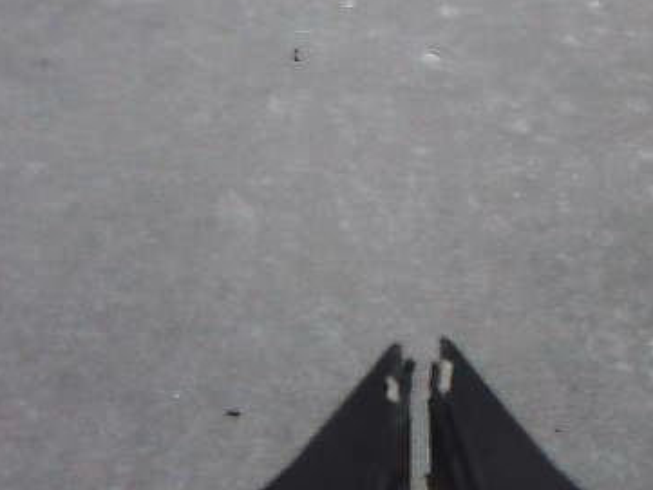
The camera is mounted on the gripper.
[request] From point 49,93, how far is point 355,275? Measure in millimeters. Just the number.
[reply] 187
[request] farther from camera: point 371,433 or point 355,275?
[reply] point 355,275
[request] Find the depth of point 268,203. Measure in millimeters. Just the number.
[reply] 348
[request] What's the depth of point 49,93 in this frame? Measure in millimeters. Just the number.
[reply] 404
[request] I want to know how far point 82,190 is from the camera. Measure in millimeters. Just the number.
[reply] 346
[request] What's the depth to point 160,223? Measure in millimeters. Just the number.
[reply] 333
